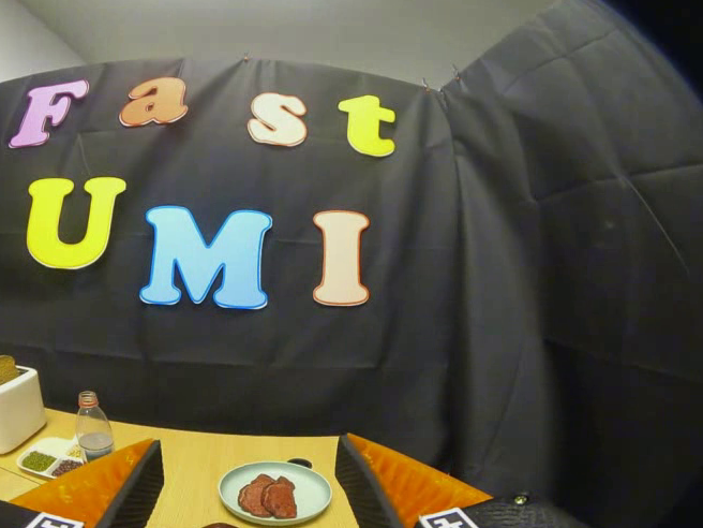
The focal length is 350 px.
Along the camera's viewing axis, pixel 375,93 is 1160 mm out.
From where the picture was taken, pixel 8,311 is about 615 mm away.
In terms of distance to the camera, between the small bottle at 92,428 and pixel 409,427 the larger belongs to pixel 409,427.
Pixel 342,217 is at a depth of 979 mm.
